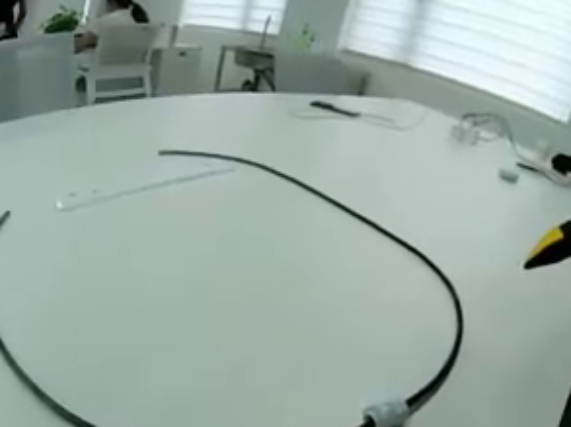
Compare the depth of the point at (503,312) and the point at (536,12). Which is farther?
point at (536,12)

I'd like the distance from the camera to the point at (152,320). In m, please. Leave out the unit.
0.33

Say the depth of the point at (437,53). In m, please. Leave out the unit.
2.44

What's the camera's distance to the point at (499,57), in m? Leave out the unit.
2.14

